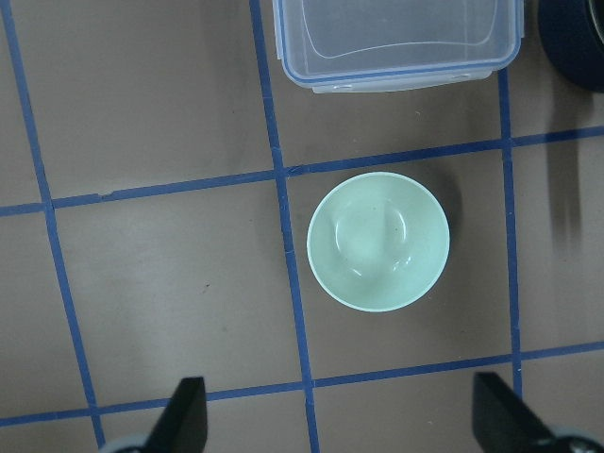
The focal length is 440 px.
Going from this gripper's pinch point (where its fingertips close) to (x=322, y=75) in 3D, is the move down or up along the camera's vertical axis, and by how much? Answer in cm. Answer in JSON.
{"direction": "up", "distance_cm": 18.5}

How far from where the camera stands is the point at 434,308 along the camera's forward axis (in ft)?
1.584

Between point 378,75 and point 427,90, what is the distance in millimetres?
101

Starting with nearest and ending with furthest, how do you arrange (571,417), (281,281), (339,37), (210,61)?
(339,37)
(210,61)
(281,281)
(571,417)

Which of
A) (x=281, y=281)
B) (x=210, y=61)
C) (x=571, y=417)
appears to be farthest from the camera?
(x=571, y=417)

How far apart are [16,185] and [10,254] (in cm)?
7.5

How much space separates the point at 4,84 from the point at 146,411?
0.380 m

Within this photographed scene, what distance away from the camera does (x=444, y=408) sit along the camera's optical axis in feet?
1.651

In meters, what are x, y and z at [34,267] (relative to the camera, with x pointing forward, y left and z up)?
(0.470, 0.290, -0.044)

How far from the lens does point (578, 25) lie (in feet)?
1.200

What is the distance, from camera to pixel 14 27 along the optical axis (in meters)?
0.429

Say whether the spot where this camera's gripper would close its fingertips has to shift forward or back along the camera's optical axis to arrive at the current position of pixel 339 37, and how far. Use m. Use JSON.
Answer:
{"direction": "forward", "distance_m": 0.207}

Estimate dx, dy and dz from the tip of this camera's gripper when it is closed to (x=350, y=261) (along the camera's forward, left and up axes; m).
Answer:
(0.300, -0.037, 0.021)

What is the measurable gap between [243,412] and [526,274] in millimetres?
350

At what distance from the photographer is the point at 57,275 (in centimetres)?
47.2

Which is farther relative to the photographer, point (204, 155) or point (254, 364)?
point (254, 364)

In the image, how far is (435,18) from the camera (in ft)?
1.206

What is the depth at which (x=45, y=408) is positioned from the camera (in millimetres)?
499

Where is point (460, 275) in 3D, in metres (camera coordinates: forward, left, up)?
(0.477, -0.169, -0.053)

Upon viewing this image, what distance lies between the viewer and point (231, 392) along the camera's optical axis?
0.498 meters

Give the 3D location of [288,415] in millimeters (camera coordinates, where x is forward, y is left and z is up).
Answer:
(503, 18, -217)

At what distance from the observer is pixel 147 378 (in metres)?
0.494

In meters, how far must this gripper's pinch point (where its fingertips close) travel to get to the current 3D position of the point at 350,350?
0.342

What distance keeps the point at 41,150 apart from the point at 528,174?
19.87 inches

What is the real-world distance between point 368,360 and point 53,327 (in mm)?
351

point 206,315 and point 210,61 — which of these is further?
point 206,315

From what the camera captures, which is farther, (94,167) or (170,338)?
(170,338)
